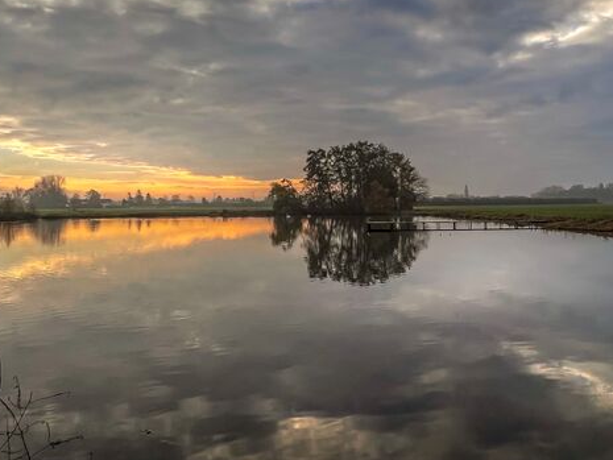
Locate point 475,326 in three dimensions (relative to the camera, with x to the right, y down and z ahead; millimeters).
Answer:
(7074, 4026, 20815)

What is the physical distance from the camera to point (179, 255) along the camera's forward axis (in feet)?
169

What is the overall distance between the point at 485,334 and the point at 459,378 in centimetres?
561

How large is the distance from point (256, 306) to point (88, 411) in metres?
13.2

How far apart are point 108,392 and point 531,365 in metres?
12.7

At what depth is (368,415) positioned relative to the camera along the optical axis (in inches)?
473

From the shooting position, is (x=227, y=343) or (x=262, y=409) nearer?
(x=262, y=409)

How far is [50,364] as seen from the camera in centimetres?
1656

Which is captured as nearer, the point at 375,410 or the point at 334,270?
the point at 375,410

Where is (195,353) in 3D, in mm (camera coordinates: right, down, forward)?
(-3835, 4300, 17578)

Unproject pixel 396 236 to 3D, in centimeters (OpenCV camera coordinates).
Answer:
(1290, 96, 7090)

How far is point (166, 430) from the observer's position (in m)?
11.5

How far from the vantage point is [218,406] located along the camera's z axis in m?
12.9

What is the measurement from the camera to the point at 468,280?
108 ft

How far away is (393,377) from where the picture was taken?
14762 millimetres

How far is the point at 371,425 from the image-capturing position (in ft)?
37.6

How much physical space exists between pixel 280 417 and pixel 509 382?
265 inches

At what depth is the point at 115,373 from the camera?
15.5 m

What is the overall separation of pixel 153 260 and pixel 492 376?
123 feet

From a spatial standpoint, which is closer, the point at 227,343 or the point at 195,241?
the point at 227,343

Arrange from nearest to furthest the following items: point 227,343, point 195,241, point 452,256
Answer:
point 227,343
point 452,256
point 195,241

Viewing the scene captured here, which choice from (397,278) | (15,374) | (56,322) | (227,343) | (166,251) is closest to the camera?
(15,374)

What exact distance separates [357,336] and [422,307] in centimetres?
635
